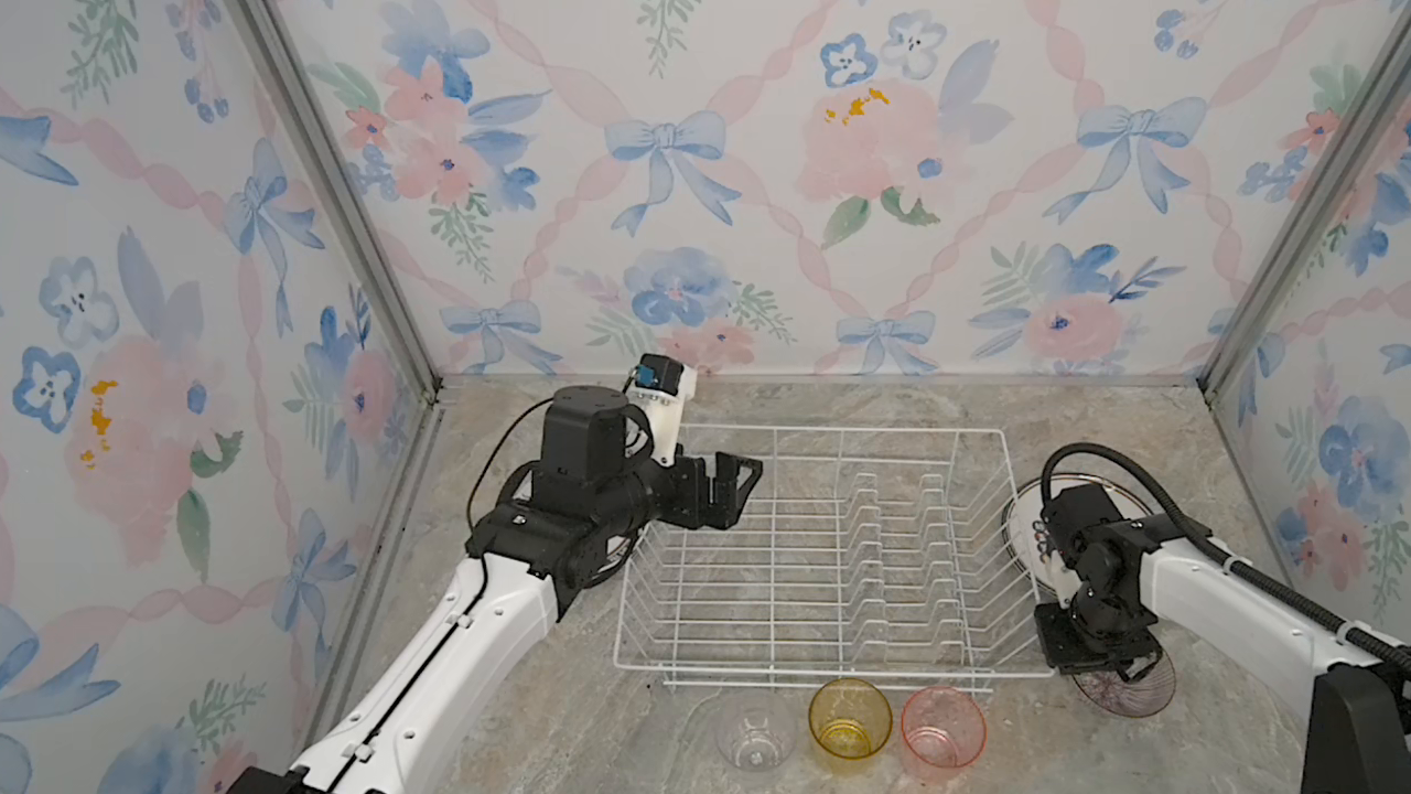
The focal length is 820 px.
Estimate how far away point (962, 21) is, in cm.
87.6
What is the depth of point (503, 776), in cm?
86.6
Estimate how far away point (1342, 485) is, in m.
0.998
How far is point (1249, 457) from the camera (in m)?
1.194
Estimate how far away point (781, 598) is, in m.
0.998
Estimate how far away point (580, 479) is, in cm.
60.6
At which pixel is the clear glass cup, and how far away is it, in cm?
(687, 621), 97.1 cm
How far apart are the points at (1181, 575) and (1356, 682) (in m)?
0.152
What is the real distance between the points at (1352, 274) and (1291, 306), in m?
0.122
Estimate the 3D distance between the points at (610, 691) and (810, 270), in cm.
60.5
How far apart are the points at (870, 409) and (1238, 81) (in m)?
0.587
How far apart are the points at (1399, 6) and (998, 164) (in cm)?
42.0
